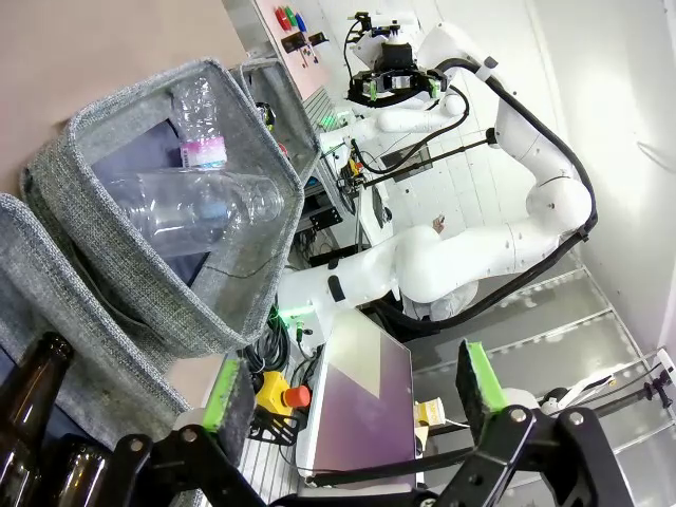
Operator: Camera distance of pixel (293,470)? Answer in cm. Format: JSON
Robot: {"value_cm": 69}
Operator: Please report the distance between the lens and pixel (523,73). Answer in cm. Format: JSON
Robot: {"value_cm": 283}
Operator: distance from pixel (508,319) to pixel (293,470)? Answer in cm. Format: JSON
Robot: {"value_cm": 300}
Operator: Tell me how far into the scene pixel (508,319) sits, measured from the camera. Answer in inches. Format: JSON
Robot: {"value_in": 126}
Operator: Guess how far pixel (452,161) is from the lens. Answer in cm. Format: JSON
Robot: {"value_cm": 334}
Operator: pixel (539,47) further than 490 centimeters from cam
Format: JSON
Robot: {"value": false}
